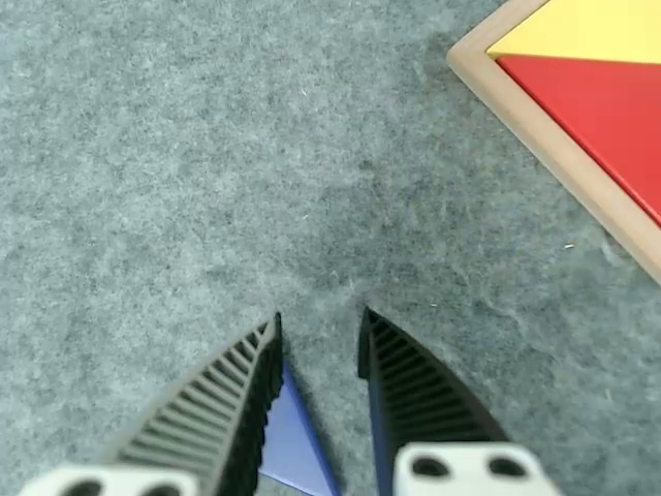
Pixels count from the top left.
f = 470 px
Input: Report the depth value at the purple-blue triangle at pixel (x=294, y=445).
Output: roughly 167 mm
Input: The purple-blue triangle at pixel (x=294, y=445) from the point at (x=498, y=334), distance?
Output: roughly 84 mm
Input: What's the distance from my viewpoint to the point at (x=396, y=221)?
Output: roughly 185 mm
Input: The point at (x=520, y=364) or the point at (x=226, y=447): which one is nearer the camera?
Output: the point at (x=226, y=447)
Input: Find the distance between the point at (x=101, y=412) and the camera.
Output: roughly 184 mm
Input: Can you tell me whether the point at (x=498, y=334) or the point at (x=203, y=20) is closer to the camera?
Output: the point at (x=498, y=334)
